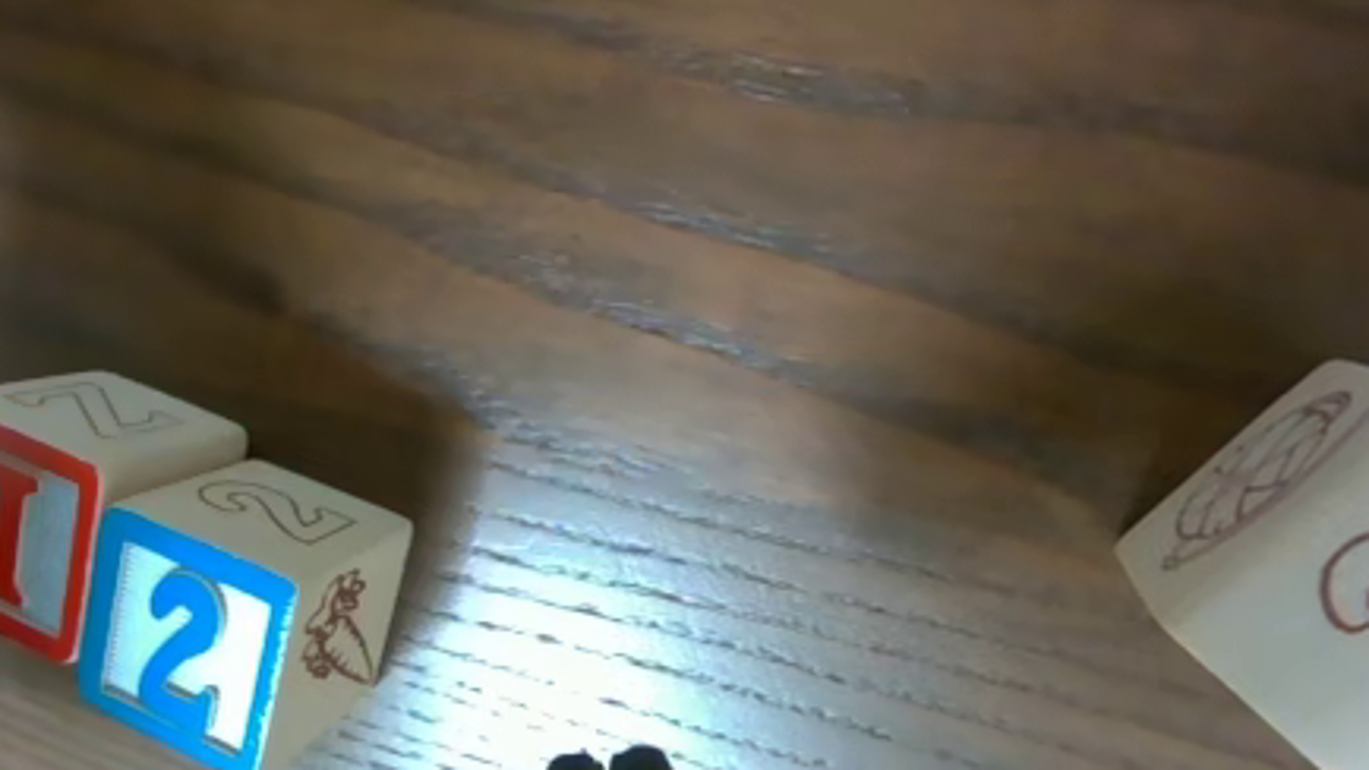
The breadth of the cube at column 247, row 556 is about 0.04 meters.
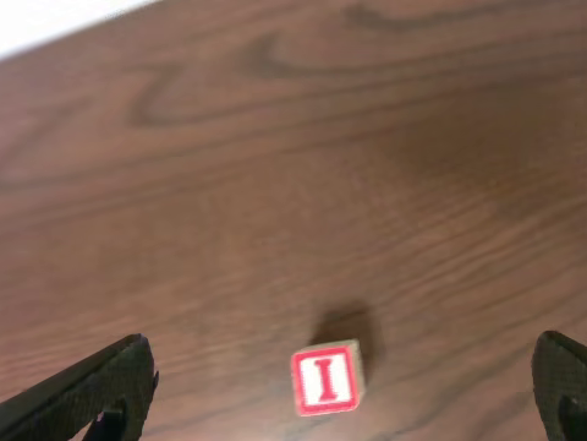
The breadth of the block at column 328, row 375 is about 0.03 meters.
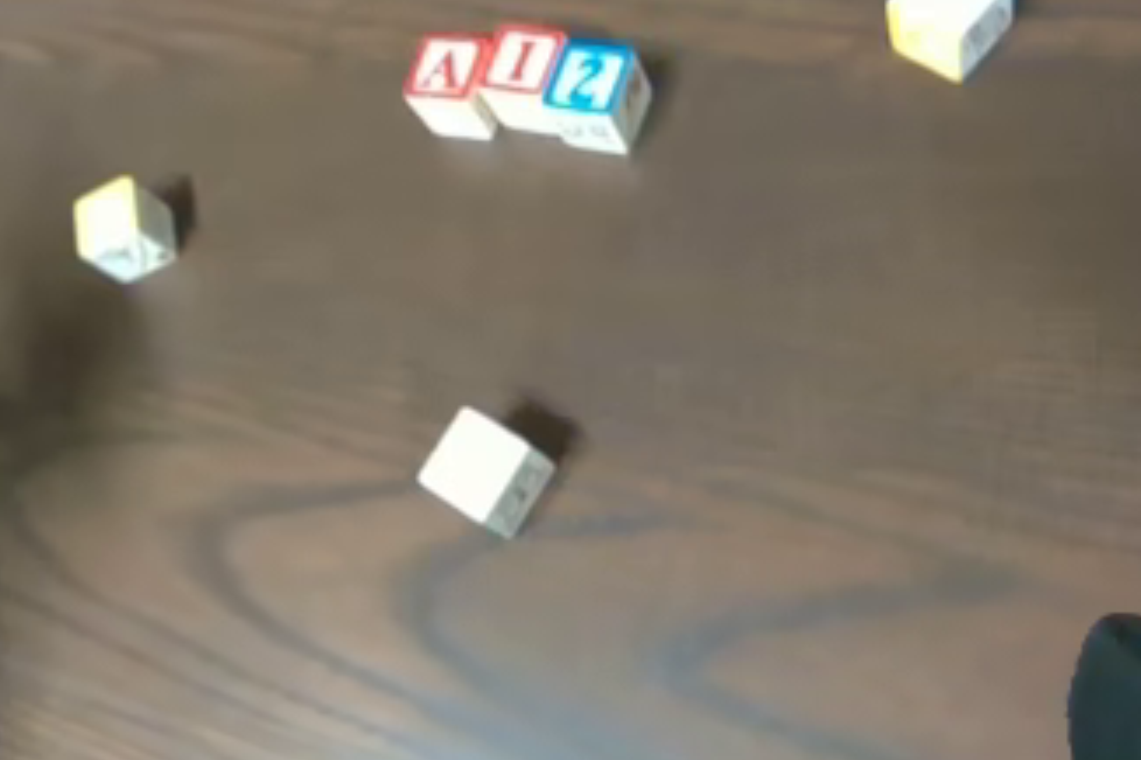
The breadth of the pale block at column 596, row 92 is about 0.04 meters.
